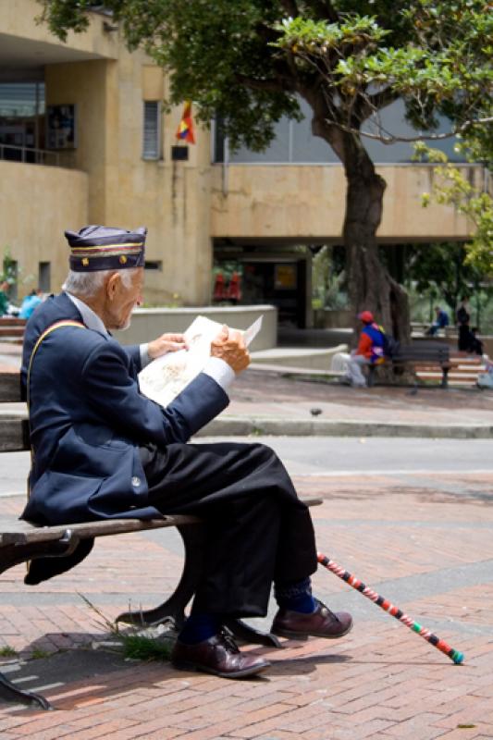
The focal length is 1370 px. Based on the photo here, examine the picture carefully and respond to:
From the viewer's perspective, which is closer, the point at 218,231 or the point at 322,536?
the point at 322,536

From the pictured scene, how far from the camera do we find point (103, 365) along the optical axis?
4836 millimetres

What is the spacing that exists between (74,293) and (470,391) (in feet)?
63.1

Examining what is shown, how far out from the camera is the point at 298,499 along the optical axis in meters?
5.21

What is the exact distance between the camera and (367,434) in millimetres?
16234

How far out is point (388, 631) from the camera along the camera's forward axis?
5863 millimetres

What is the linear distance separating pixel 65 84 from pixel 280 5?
678 inches

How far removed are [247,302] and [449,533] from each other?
126 ft

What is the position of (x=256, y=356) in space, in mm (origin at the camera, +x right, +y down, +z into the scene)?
(247, -326, 33250)

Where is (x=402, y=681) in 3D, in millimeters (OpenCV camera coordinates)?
(574, 1143, 5027)

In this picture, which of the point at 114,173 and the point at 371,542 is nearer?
the point at 371,542

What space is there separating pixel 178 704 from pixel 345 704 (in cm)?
58

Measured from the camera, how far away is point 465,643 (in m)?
5.62

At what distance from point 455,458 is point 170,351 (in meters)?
8.79

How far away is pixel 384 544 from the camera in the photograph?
801 centimetres

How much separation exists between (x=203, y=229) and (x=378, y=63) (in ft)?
81.7

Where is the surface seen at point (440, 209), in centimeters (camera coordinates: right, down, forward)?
(538, -444, 3791)

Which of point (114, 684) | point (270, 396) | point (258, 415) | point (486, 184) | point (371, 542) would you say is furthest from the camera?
point (486, 184)

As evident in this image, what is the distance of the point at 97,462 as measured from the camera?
191 inches

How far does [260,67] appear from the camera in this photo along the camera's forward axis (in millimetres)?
23922

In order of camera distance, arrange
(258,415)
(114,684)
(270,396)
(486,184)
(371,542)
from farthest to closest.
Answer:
(486,184) → (270,396) → (258,415) → (371,542) → (114,684)

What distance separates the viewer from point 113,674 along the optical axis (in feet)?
16.6

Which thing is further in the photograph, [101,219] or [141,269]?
[101,219]
